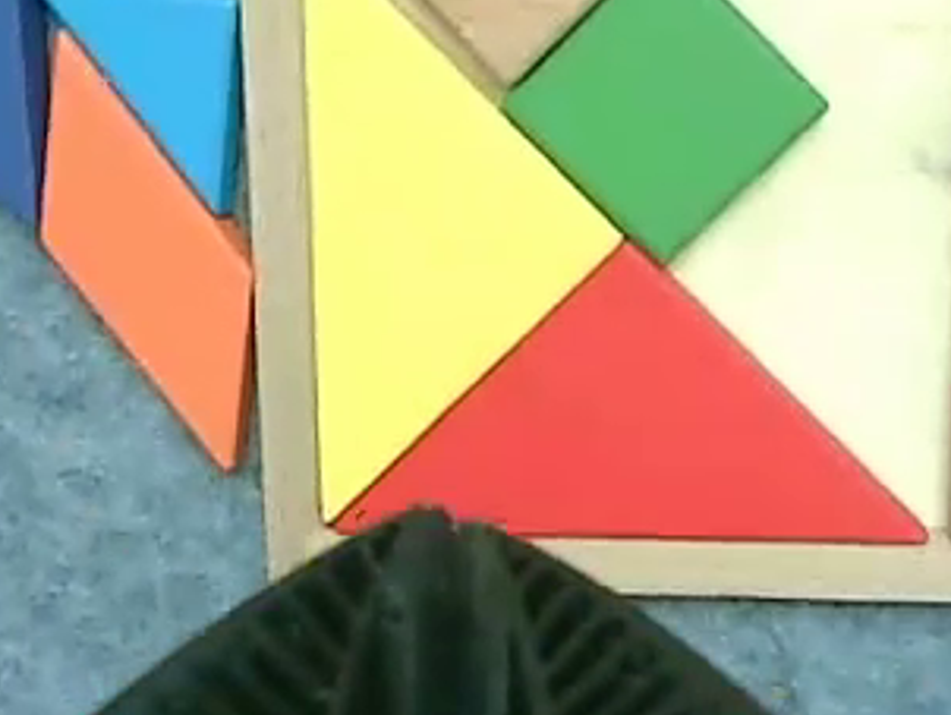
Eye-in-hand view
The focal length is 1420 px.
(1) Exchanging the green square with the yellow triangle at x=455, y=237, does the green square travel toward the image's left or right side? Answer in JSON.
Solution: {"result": "left"}
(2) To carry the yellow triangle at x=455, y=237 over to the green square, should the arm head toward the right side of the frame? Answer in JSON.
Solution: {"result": "yes"}
